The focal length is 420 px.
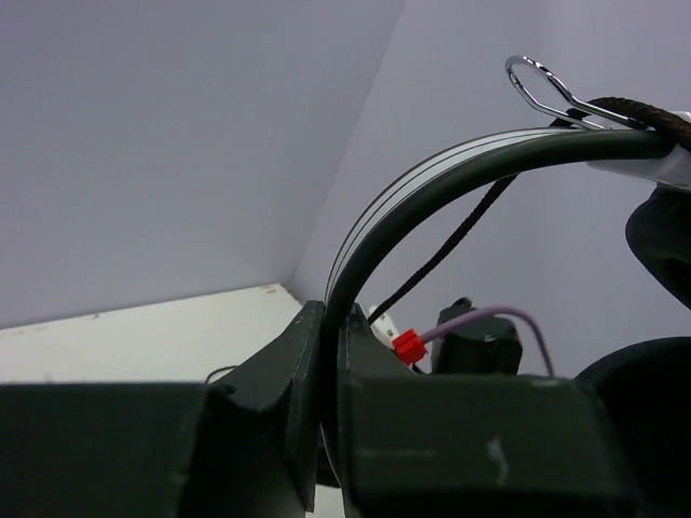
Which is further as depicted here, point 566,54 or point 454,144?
point 454,144

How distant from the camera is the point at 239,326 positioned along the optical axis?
89.9 cm

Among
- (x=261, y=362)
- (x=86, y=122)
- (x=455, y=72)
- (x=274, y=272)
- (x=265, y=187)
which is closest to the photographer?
(x=261, y=362)

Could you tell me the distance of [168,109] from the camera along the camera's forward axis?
2.117 feet

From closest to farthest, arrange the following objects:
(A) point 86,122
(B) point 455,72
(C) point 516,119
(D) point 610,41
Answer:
(A) point 86,122 → (D) point 610,41 → (C) point 516,119 → (B) point 455,72

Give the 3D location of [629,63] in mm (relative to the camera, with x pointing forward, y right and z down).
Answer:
(627, 423, -303)

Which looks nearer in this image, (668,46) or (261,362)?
(261,362)

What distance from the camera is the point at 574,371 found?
734 mm

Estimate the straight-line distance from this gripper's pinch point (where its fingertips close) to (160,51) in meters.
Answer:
0.599

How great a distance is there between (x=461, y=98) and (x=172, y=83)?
0.509m

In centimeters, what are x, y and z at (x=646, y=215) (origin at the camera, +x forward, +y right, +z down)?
(14.1, 10.1, -1.7)

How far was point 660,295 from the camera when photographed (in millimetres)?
645

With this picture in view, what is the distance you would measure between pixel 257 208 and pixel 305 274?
0.899 ft

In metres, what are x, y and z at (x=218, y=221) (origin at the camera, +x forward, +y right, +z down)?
(0.842, -0.259, -0.086)

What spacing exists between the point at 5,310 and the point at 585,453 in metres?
0.828

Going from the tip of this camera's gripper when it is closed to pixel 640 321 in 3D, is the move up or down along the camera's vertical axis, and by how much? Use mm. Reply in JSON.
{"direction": "down", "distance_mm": 74}

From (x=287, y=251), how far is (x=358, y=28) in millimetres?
518

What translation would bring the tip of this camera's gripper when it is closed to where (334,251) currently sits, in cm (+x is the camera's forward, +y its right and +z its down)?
(89.5, -2.9, -4.8)

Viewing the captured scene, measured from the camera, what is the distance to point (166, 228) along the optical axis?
76.7 cm

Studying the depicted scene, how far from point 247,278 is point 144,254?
0.282 metres

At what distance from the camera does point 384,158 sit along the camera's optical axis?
92.4 cm

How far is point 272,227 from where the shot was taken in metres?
0.962

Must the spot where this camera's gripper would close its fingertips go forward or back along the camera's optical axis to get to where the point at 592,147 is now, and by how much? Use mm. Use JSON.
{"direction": "back", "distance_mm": 43}

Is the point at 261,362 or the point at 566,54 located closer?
the point at 261,362

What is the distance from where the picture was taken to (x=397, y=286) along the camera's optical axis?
938mm

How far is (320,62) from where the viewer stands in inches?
31.07

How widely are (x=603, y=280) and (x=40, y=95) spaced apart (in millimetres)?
860
